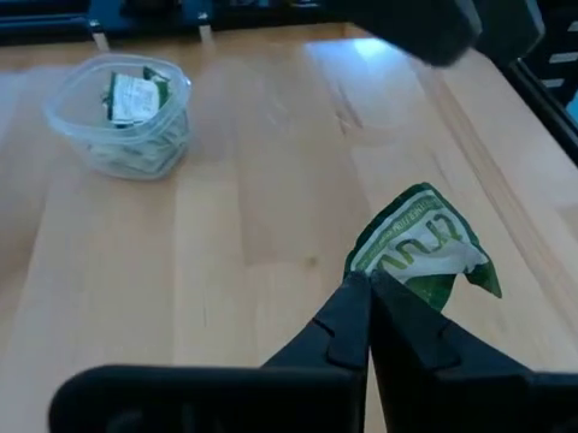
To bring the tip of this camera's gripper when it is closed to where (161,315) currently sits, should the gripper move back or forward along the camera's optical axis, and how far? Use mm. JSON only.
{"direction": "forward", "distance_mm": 141}

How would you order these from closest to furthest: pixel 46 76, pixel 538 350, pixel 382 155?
pixel 538 350, pixel 382 155, pixel 46 76

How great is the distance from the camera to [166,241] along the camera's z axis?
282 mm

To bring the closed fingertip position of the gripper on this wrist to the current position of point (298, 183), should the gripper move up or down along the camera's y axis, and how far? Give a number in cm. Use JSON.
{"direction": "up", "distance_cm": 4.6}

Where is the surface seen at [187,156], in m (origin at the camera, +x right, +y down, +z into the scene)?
(-0.084, -0.050, 0.333)

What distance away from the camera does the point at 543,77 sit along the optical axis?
533mm

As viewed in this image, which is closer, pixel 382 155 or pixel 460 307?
pixel 460 307

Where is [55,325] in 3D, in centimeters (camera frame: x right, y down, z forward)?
(-14.2, 6.7, 24.8)

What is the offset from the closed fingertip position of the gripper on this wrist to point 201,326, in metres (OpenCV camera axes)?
(-0.072, 0.048, 0.136)

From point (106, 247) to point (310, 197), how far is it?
0.150 metres

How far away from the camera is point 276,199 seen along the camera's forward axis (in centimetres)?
30.3

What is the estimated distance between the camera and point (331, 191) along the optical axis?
30.6 cm

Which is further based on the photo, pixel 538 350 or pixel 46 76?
pixel 46 76

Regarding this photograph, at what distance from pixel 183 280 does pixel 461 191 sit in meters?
0.221

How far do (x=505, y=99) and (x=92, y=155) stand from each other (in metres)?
0.379

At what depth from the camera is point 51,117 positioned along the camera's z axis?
27.7cm

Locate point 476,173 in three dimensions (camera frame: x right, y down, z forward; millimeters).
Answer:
(157, -36, 315)

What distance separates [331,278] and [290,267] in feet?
0.094

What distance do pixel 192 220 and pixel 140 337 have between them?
8.9 cm

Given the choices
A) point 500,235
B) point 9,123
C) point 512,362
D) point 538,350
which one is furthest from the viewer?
point 9,123

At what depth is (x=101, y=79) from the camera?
309mm

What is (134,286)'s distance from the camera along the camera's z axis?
262 mm

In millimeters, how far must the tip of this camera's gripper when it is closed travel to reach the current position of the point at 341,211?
189

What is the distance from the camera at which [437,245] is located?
107 mm

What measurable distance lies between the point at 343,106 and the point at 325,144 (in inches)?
2.25

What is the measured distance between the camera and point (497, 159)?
324 millimetres

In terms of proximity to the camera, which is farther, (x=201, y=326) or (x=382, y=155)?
(x=382, y=155)
